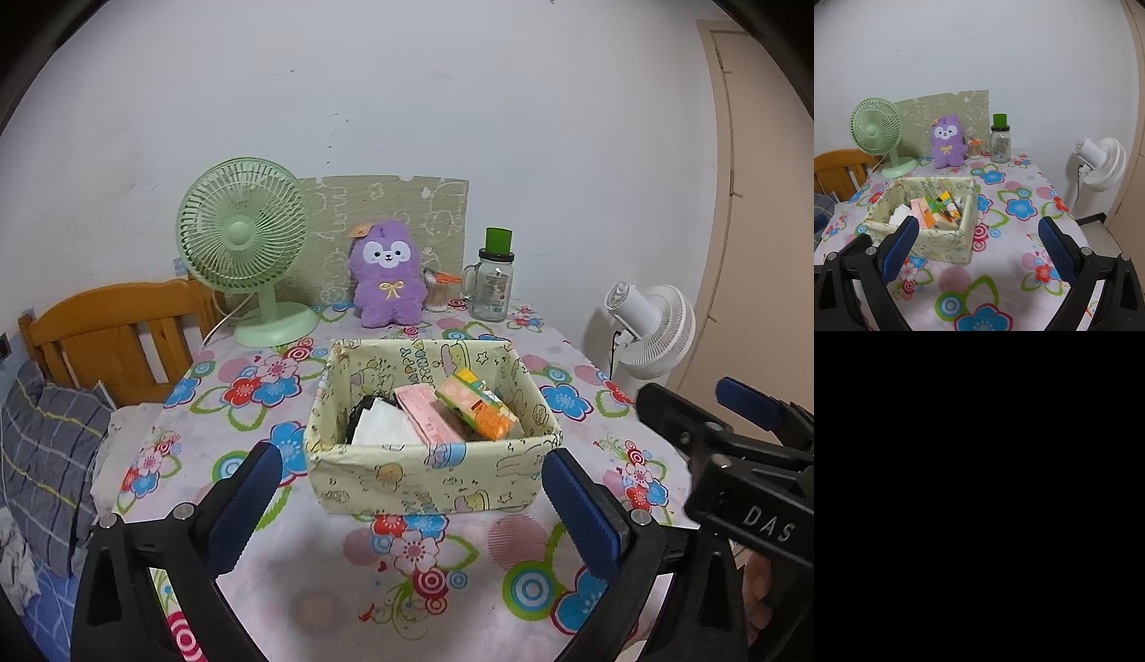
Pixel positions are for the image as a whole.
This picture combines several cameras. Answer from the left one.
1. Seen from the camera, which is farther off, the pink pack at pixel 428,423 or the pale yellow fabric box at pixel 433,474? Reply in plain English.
The pink pack sits farther back.
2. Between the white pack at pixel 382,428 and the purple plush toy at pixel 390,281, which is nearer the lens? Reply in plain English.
The white pack is closer to the camera.
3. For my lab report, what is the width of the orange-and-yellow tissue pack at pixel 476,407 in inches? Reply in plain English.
Close to 1.3in.
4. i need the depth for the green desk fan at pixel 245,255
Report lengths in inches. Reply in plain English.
The camera is 15.4in from the green desk fan at pixel 245,255.
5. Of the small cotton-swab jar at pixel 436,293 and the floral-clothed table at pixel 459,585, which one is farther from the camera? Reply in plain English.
The small cotton-swab jar is further away.
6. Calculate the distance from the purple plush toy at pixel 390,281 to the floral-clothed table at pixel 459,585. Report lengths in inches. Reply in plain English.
Just about 19.2in.
